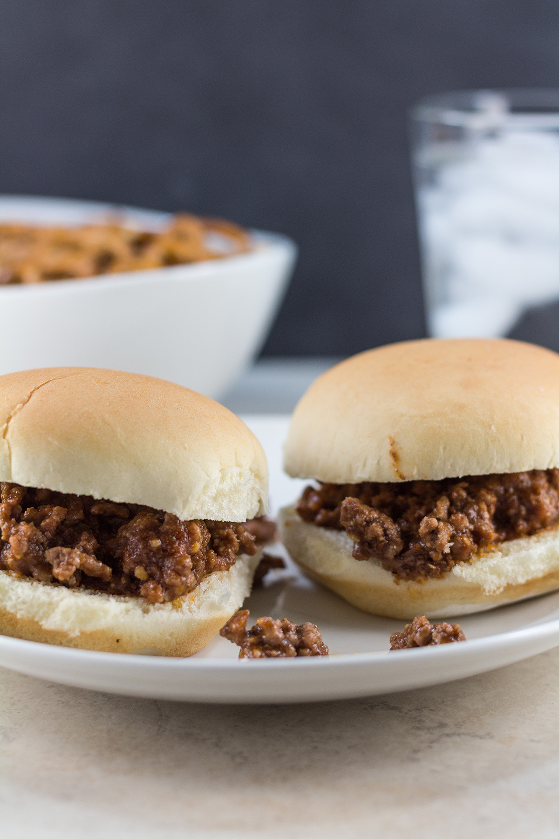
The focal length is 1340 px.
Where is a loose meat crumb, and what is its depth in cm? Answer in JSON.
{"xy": [273, 637], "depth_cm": 36.8}
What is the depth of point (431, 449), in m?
0.412
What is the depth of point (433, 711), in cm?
36.3
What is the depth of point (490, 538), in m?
0.422
